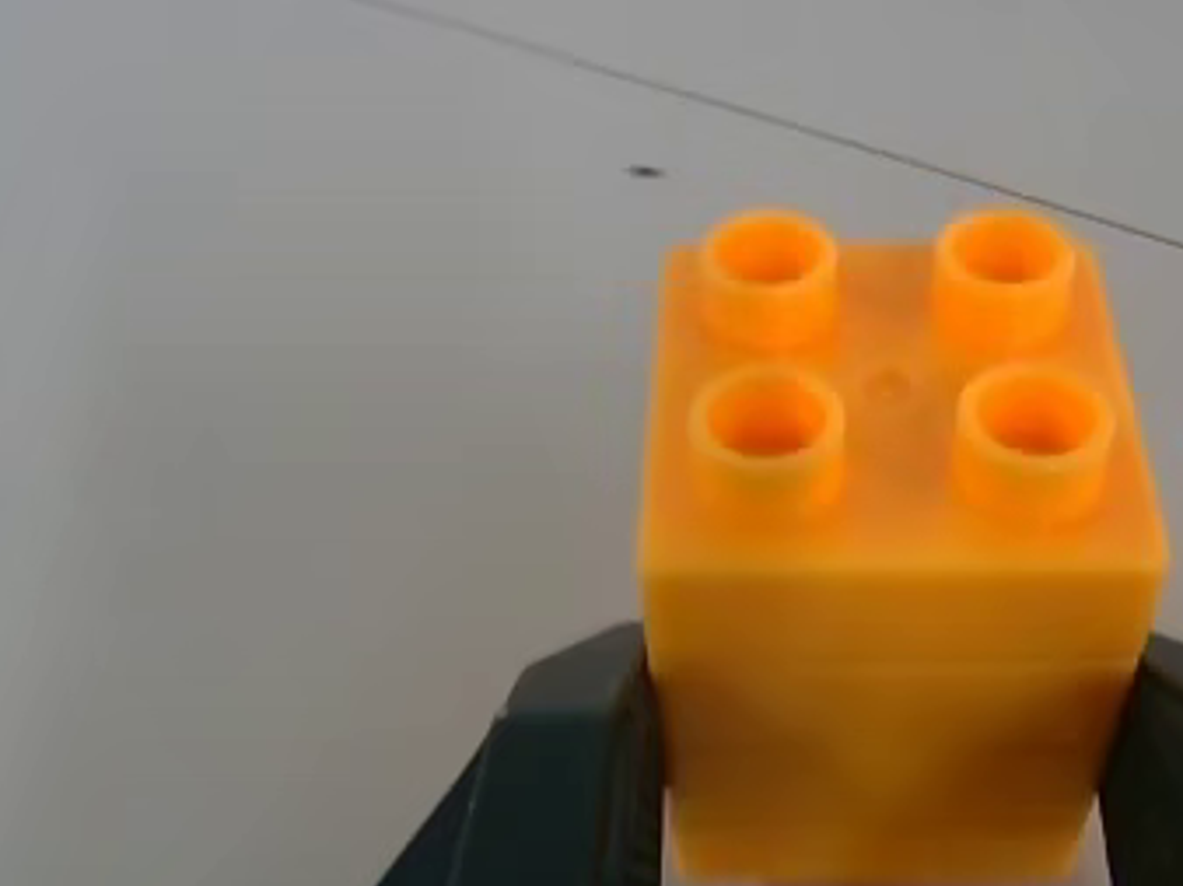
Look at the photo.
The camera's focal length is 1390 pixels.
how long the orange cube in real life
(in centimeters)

4.5 centimetres

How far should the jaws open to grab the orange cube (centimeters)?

3.0 centimetres

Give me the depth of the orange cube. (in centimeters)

8.5 centimetres

